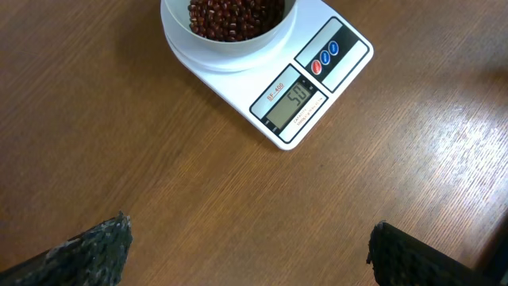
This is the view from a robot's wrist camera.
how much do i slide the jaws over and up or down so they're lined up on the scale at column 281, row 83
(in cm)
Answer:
right by 2.9, up by 0.9
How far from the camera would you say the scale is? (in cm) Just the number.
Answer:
27.3
